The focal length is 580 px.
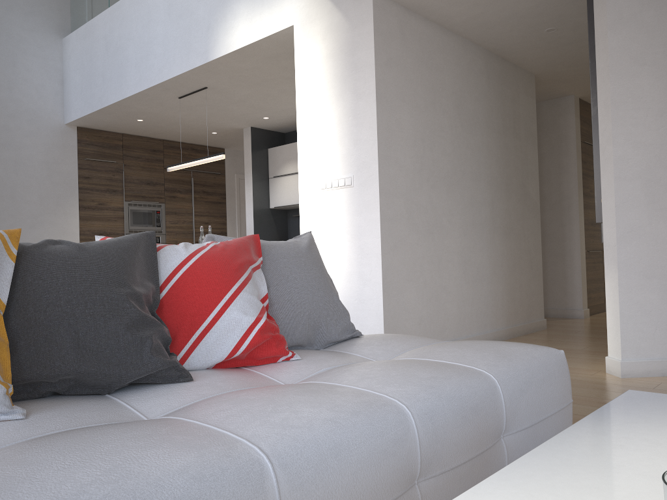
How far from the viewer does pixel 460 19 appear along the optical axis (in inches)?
169

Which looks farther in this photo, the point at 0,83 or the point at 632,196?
the point at 0,83

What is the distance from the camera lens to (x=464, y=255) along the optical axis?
4.55 m

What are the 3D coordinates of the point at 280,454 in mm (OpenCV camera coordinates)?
(-93, 358, 1014)

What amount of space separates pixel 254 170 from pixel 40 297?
6233 mm

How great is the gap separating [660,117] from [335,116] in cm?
202

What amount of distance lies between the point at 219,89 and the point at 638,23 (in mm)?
3835

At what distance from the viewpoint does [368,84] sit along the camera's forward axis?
12.5 ft

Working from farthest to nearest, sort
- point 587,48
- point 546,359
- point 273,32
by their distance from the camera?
point 587,48
point 273,32
point 546,359

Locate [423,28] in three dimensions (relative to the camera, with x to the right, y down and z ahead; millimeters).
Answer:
(662, -1622, 4238)

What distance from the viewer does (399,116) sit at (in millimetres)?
3972

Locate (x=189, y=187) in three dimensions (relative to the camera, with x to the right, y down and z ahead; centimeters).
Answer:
(-207, -91, 832)

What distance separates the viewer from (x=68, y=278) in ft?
4.61

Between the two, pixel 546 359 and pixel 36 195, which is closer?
pixel 546 359

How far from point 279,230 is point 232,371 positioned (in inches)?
244

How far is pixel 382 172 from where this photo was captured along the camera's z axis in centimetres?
381

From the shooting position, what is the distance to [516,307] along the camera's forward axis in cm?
519

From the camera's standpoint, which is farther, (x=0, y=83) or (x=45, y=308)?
(x=0, y=83)

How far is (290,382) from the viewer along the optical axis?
5.19 feet

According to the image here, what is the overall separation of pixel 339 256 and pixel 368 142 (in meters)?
0.80

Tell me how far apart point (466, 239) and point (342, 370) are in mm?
3189

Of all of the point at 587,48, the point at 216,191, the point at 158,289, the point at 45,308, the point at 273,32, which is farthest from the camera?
the point at 216,191

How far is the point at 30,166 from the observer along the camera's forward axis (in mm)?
6738
